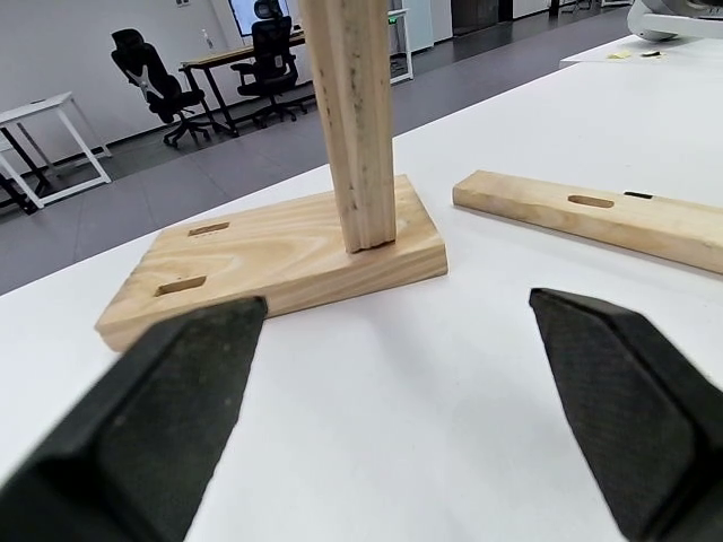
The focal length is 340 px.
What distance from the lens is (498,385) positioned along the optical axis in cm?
18.0

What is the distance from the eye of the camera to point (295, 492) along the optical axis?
157 mm

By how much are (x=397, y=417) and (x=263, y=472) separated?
0.230 ft

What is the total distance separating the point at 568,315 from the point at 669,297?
0.17 m

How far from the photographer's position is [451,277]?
25.1 centimetres

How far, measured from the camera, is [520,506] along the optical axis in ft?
0.45

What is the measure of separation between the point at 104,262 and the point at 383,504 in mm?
387

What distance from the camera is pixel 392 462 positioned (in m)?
0.16

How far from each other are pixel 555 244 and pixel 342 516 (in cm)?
21.8

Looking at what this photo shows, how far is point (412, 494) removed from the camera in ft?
0.48

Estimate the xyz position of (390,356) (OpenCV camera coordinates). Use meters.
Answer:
(0.005, 0.041, 0.207)

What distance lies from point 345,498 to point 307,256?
6.35 inches

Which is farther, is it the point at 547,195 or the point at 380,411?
the point at 547,195

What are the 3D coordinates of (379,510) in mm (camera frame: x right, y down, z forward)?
(-1, 94, 145)

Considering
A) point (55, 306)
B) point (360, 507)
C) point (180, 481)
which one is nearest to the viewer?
point (180, 481)

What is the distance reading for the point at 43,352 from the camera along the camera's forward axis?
26.6 cm

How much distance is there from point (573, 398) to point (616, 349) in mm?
22

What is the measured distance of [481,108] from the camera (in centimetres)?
50.7

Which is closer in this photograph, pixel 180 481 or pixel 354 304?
pixel 180 481

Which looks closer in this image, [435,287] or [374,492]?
[374,492]

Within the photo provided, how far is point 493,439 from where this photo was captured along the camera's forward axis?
0.16 m

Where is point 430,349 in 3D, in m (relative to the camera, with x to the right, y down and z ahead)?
(0.030, 0.036, 0.205)

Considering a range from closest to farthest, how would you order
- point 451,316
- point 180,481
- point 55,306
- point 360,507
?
point 180,481 → point 360,507 → point 451,316 → point 55,306
